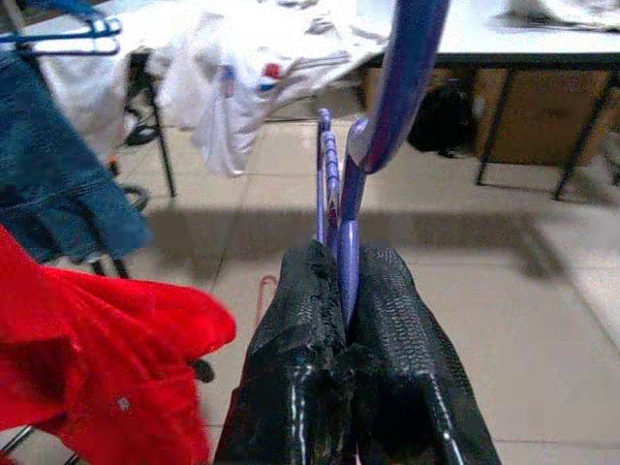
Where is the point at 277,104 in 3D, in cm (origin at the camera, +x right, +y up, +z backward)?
(-5.5, 21.3, -67.2)

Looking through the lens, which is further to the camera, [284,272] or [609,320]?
[609,320]

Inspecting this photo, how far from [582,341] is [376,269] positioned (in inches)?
44.54

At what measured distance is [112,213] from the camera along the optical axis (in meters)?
0.583

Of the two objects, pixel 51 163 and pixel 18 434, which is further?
pixel 18 434

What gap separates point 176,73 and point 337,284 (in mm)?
686

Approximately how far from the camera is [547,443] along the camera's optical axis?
2.579 feet

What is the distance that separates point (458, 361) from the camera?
64mm

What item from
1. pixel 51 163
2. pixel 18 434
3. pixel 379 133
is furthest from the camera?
pixel 18 434

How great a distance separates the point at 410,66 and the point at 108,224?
619 mm

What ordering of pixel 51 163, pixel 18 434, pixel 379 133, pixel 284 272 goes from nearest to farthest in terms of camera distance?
pixel 379 133, pixel 284 272, pixel 51 163, pixel 18 434

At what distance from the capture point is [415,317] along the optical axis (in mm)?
66

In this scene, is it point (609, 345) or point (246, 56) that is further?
point (609, 345)

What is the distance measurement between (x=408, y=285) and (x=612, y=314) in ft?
4.049

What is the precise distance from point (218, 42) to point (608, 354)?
3.592 ft

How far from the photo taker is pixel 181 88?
66.8cm

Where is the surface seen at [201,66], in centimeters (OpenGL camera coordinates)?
(-18.3, 27.4, -66.2)

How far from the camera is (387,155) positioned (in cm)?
6.0

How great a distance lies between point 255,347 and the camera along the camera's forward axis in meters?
0.064

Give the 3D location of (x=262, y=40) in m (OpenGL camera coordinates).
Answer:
(-0.078, 0.309, -0.642)

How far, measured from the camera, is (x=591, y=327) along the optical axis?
3.227 feet

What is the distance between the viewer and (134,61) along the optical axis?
0.664 metres

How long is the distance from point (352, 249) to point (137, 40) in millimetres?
766
